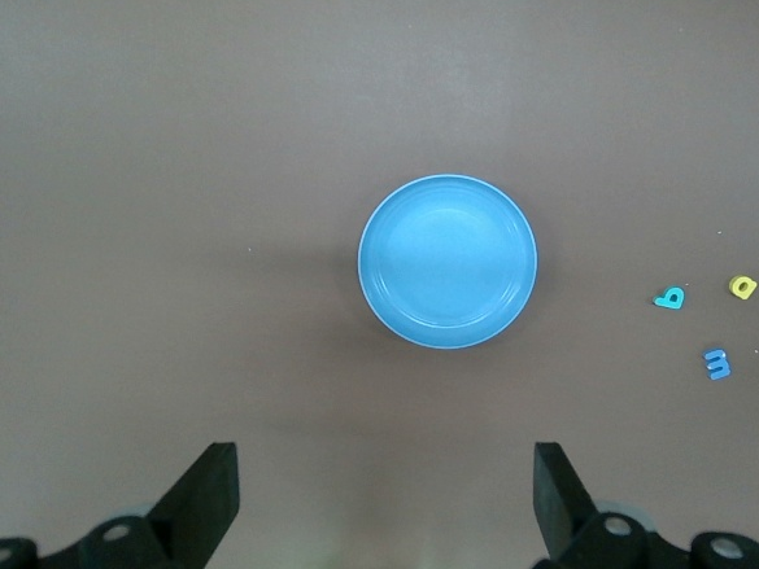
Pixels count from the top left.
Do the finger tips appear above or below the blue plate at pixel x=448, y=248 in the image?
In the image, the finger tips are below the blue plate at pixel x=448, y=248.

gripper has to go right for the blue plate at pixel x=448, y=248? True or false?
true

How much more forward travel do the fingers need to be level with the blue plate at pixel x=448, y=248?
The remaining forward travel before the fingers are even with the blue plate at pixel x=448, y=248 is 16.1 in.

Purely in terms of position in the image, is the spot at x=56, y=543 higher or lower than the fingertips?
In the image, the spot at x=56, y=543 appears lower than the fingertips.

